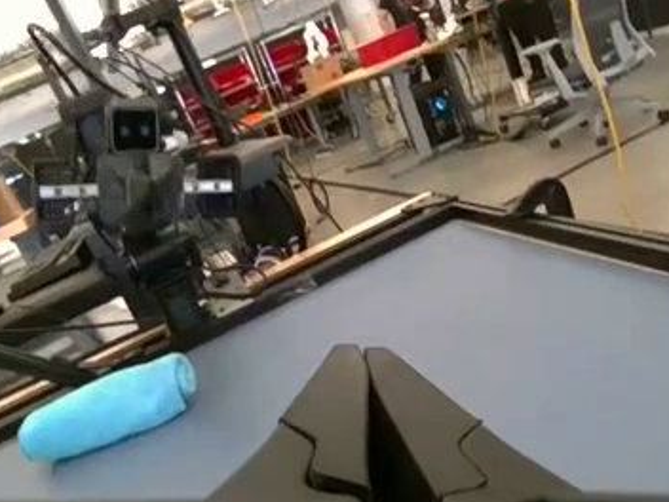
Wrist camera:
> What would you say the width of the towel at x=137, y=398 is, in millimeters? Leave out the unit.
62
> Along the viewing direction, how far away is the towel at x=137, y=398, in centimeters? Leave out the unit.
60.4
